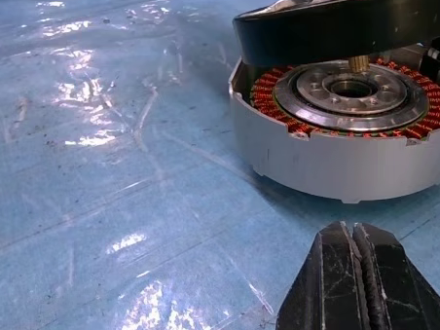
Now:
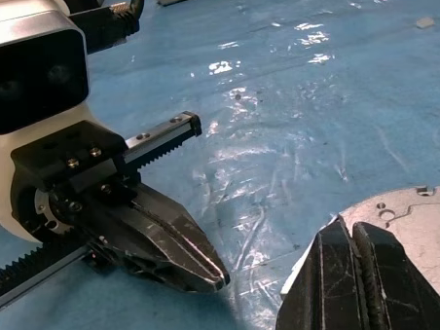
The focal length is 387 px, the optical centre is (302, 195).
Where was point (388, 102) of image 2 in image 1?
hidden
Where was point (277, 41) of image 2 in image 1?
out of view
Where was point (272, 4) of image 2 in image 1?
out of view
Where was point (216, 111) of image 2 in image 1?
[84, 32]
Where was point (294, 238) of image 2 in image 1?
[184, 101]
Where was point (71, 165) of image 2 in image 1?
out of view
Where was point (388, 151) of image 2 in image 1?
hidden
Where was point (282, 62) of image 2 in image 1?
out of view
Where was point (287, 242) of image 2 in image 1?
[178, 104]
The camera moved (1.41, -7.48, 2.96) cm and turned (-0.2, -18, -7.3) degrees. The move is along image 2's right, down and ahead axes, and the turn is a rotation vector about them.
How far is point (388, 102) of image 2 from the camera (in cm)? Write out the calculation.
In image 1: hidden, so can't triangulate
Estimated depth ≈ 26.4 cm
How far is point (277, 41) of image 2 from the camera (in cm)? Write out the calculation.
In image 1: out of view, so can't triangulate
Estimated depth ≈ 38.6 cm
